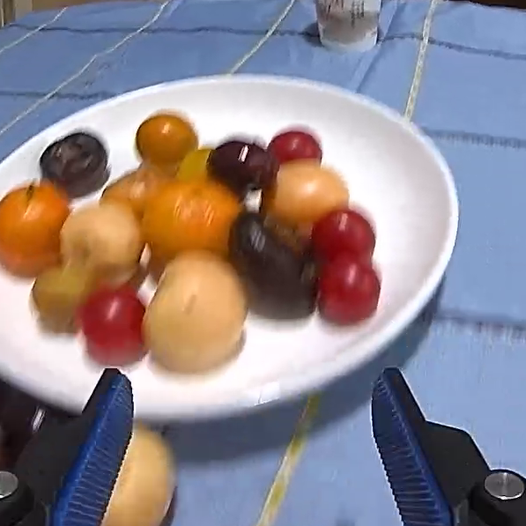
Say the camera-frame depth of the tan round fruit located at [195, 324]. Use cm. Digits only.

19.9

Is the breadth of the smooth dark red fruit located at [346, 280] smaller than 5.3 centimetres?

Yep.

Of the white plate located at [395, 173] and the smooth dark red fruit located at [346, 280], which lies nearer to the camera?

smooth dark red fruit

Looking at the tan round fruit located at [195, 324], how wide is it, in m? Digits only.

0.037

